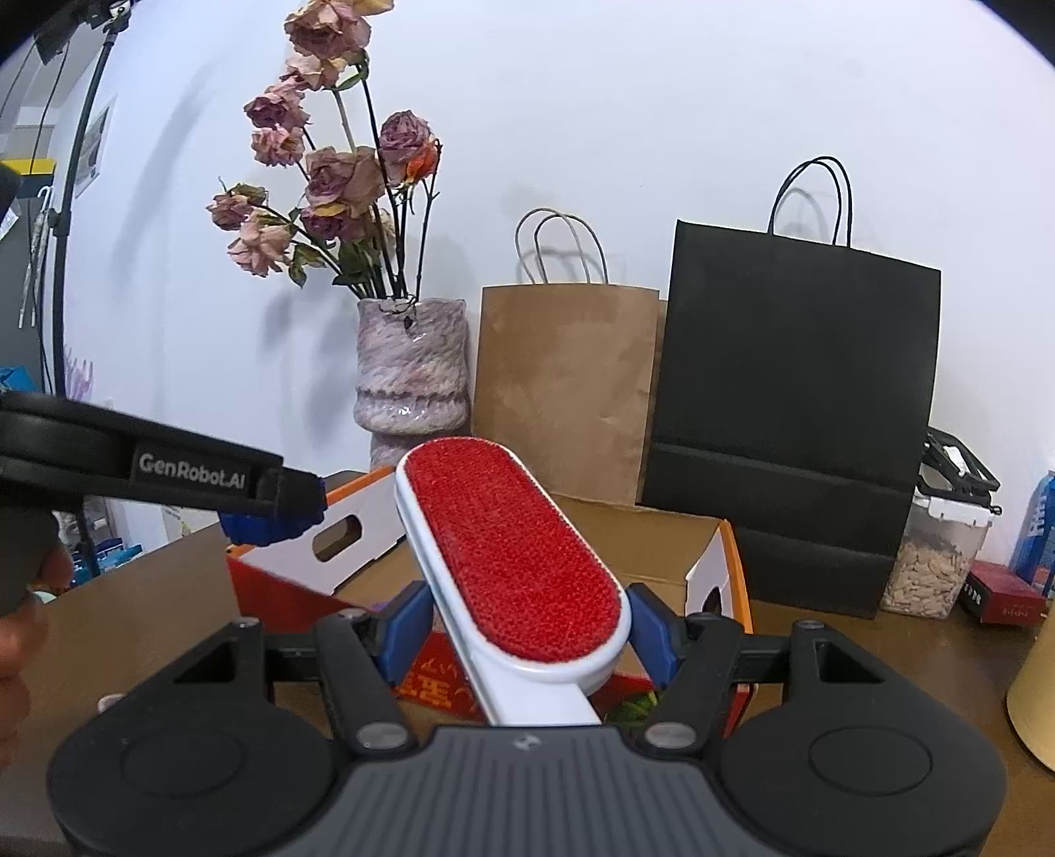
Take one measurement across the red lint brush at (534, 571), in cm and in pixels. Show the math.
Physical size ≈ 4.8 cm
Endpoints: (441, 614), (589, 547)
Apparent size = √((589 − 441)² + (614 − 547)²) = 162 px
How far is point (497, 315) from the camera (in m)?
0.525
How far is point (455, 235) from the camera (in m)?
0.556
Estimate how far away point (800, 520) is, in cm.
38.2
